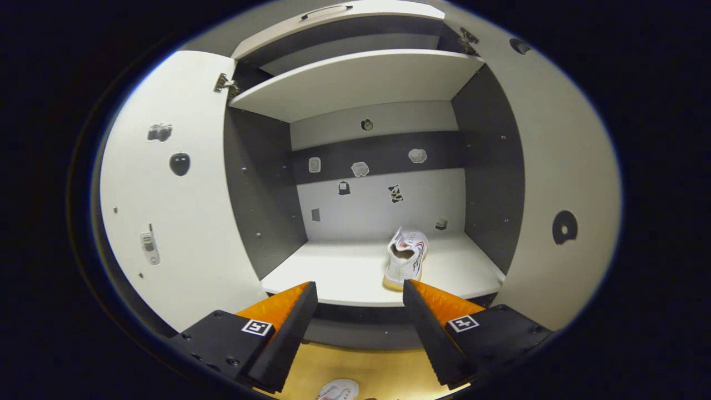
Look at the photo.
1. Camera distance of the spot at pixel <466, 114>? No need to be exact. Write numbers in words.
thirty centimetres
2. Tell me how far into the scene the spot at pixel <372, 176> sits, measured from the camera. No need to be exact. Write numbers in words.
forty-eight centimetres
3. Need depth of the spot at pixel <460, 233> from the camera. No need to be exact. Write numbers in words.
forty-five centimetres
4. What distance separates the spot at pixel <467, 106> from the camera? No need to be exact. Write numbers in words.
twenty-eight centimetres
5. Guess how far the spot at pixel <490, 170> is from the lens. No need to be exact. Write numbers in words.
twenty-seven centimetres
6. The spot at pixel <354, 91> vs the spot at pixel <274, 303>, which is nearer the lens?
the spot at pixel <274, 303>
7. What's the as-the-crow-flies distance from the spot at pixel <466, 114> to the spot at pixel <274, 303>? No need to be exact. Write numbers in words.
forty-nine centimetres
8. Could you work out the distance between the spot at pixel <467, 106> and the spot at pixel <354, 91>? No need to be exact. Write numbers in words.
twenty-six centimetres
